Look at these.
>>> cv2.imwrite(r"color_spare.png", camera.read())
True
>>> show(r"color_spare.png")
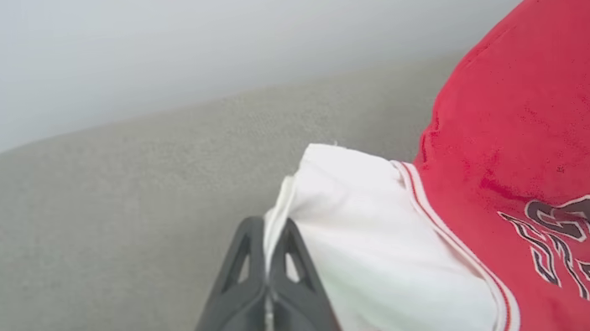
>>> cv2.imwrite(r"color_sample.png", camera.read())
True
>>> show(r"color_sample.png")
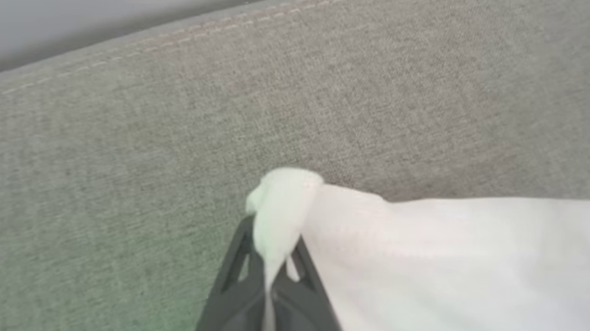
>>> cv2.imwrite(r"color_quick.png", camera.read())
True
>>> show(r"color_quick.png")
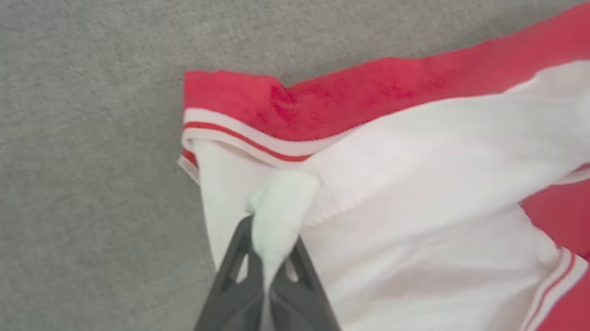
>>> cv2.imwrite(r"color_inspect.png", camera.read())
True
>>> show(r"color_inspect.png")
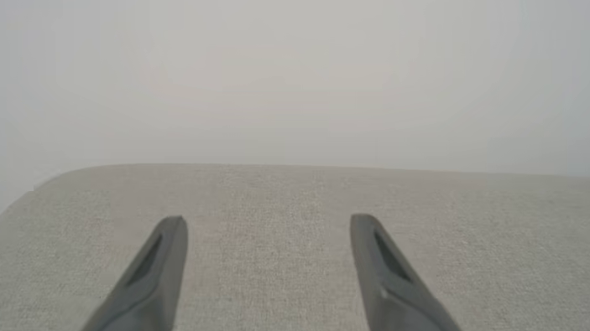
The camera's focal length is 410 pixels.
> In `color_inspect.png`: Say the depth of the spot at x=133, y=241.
The depth is 31 centimetres.
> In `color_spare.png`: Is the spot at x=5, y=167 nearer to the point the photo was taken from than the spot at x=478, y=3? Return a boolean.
True
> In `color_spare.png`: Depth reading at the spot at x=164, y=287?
30 centimetres from the camera.
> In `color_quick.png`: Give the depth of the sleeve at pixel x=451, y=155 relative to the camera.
17 centimetres from the camera.
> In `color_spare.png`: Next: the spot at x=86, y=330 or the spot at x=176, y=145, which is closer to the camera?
The spot at x=86, y=330 is closest.
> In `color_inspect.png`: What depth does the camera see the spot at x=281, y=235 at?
The depth is 31 centimetres.
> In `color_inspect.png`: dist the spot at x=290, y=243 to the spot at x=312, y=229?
That's roughly 2 centimetres.
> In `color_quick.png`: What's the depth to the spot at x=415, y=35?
Around 21 centimetres.
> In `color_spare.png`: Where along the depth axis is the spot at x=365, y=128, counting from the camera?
Approximately 37 centimetres.
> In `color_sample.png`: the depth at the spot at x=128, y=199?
Roughly 13 centimetres from the viewpoint.
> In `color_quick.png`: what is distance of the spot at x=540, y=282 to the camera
Estimated at 21 centimetres.
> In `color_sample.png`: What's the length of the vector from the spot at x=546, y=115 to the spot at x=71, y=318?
Around 17 centimetres, point to point.
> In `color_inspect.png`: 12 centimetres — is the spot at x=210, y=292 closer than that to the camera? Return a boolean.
False
